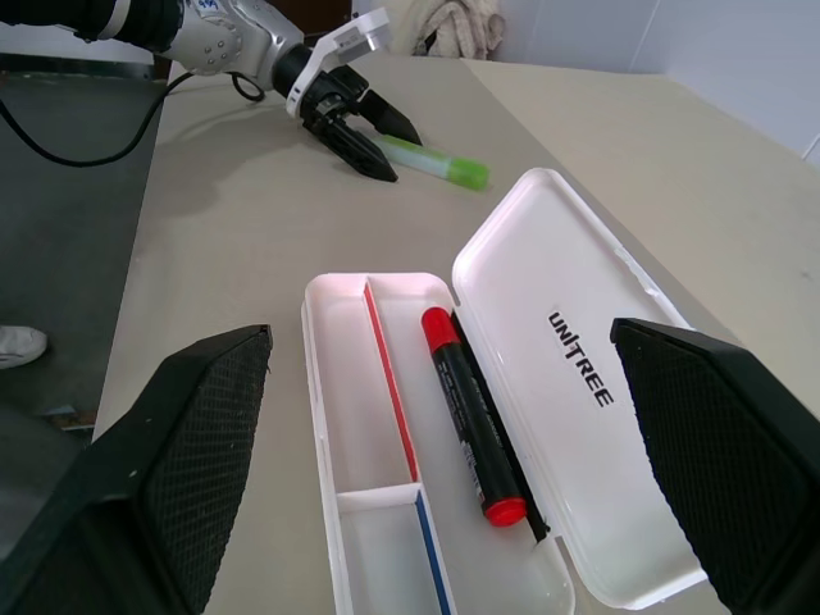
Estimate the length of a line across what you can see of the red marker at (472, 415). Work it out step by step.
Actual span ≈ 1.7 cm
Endpoints: (453, 423), (487, 410)
Span in pixels = √((487 - 453)² + (423 - 410)²) = 36 px
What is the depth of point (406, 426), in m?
0.24
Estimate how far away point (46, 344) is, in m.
1.11
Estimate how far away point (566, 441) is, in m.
0.23
